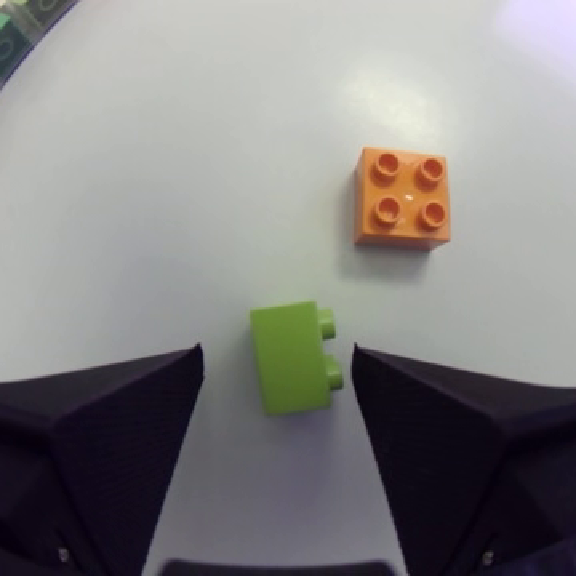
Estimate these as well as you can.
Query: If the green brick at (x=300, y=373) drifted to the left in the image, would it gain clearance from the orange brick at (x=404, y=202)?
Result: yes
Query: If you scanned the image starting at its left edge, which would you reach last, the green brick at (x=300, y=373) or the orange brick at (x=404, y=202)?
Result: the orange brick
